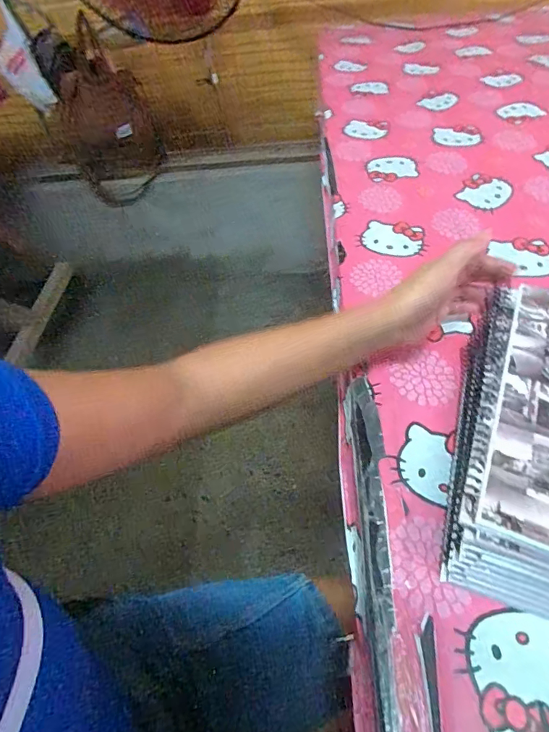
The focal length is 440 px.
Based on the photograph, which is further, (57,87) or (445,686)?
(57,87)

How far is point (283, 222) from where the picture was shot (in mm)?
1618

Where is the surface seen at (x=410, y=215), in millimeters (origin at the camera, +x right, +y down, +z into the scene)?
(186, -207, 595)

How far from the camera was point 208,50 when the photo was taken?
1330mm

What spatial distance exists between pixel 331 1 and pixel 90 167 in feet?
3.071

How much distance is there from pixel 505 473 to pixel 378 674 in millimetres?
161

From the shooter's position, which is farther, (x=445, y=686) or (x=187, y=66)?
(x=187, y=66)

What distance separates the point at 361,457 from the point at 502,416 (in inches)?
5.65

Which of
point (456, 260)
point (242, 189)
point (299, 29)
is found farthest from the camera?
point (242, 189)

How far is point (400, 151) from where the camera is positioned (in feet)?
2.309

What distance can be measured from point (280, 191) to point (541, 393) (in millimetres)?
1415

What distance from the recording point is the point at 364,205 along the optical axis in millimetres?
619

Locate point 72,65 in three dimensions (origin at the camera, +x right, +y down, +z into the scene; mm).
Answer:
(-611, -910, 1292)

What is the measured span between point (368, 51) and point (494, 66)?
0.297 meters

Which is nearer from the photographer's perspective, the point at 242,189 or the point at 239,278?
the point at 242,189

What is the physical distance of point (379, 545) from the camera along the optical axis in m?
0.345

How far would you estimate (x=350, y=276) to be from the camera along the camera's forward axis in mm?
532

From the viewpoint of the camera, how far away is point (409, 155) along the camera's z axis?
2.300ft

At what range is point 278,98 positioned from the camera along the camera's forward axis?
1450 mm

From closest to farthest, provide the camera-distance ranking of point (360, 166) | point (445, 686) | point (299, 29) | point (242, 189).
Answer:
point (445, 686), point (360, 166), point (299, 29), point (242, 189)

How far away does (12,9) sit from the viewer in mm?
1147

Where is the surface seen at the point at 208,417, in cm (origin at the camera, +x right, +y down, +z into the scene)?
(-5.8, 4.5, 39.5)

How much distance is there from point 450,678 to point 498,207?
0.550m
